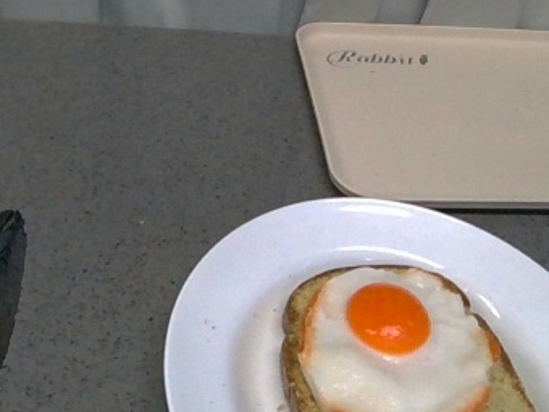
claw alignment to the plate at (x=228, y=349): left: 8 mm / down: 191 mm
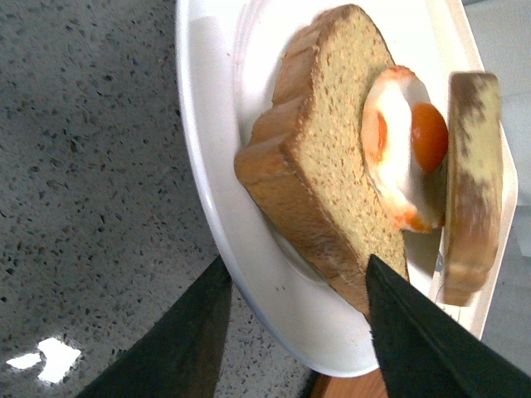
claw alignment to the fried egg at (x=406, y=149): right: 54 mm / up: 17 mm
